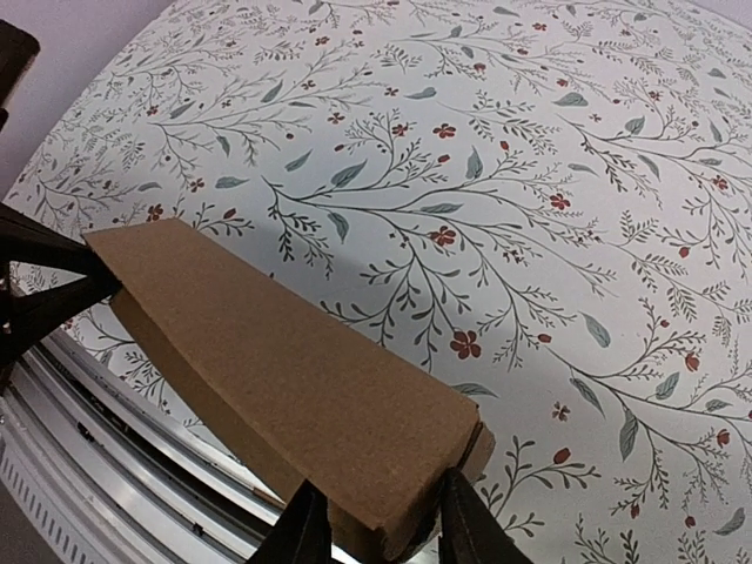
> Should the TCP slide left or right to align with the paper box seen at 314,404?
Left, as far as I can tell.
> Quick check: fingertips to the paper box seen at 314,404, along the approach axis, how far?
Roughly 0.015 meters.
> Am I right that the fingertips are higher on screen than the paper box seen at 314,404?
No.
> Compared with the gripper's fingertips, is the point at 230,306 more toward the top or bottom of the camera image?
The point at 230,306 is nearer the top of the camera image than the gripper's fingertips.
